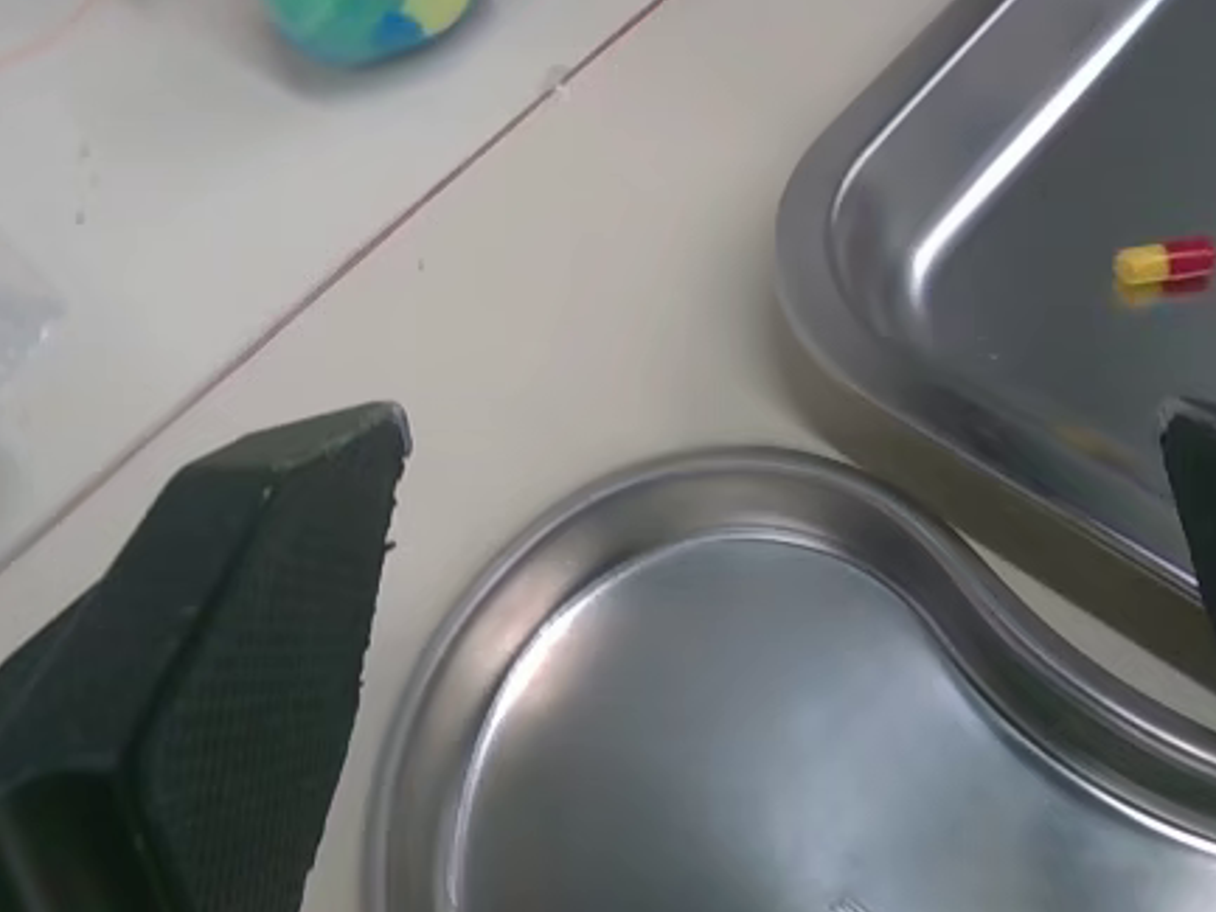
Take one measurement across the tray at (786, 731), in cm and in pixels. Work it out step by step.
Actual size ≈ 12.1 cm
Edges: (394, 731), (1206, 731)
Apparent size = 1206 - 394 = 812 px
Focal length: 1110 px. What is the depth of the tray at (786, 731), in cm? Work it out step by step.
Distance = focal length × actual size / apparent size = 1110 × 12.1 / 812 = 16.5 cm
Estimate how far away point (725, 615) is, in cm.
19.4
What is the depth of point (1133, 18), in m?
0.259
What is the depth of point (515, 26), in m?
0.305
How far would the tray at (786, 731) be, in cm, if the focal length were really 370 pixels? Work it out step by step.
Distance = focal length × actual size / apparent size = 370 × 12.1 / 812 = 5.5 cm
